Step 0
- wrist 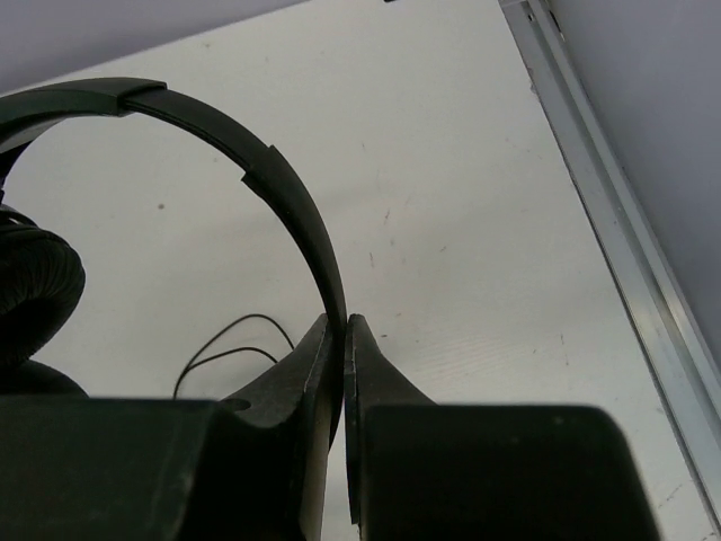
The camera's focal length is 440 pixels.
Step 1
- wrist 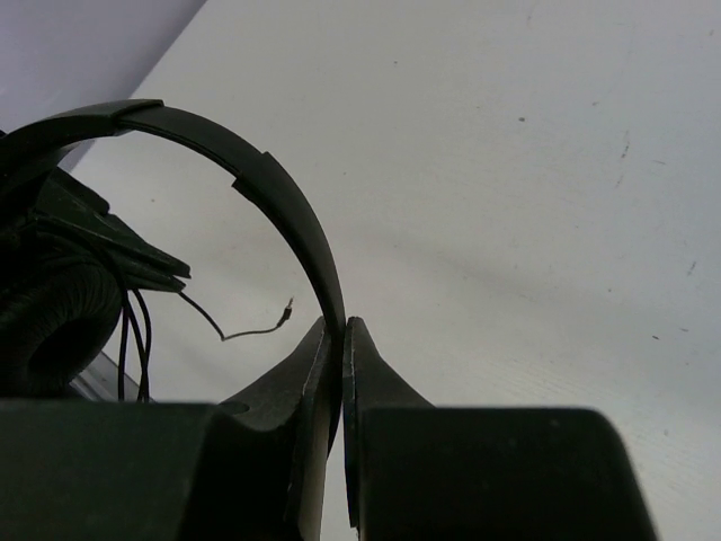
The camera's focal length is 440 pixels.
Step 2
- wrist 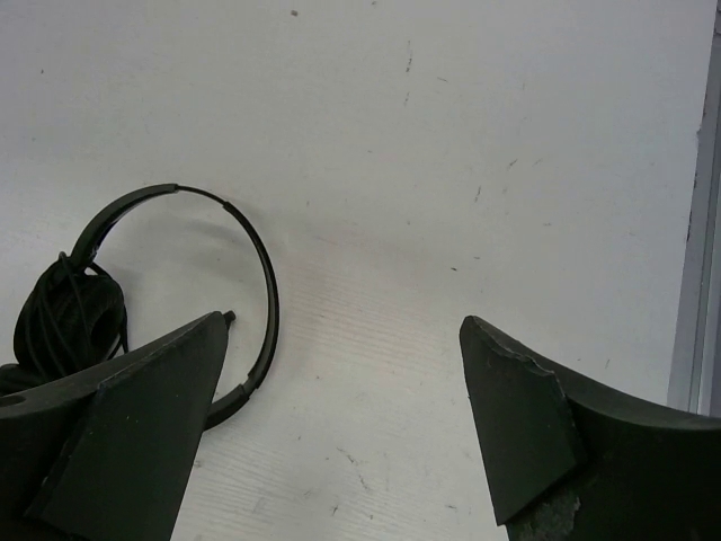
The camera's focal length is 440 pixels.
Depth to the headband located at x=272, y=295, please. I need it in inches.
roughly 12.8 inches
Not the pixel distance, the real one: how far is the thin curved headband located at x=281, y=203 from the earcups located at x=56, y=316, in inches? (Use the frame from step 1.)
roughly 4.1 inches
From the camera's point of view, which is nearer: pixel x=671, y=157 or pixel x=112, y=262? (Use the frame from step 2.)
pixel x=112, y=262
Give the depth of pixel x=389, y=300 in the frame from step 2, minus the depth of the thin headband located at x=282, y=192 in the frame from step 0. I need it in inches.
9.1 inches
